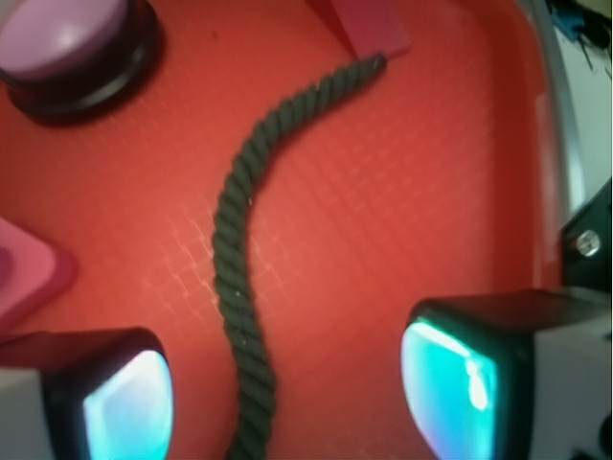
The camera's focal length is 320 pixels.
Pixel (x=403, y=277) or pixel (x=574, y=49): which one is farther away from the camera? -> pixel (x=574, y=49)
Can you tell how far pixel (x=276, y=170) is from the camera? Measure in centimeters. Roughly is fine. Spell it out. -> fourteen centimetres
Depth of pixel (x=178, y=385) from the viewer? Measure in centimeters. Roughly is fine. Spell it out. -> twelve centimetres
How far does the camera sit from pixel (x=233, y=401)? Measure in centimeters. Roughly is fine. Spell it out. -> twelve centimetres
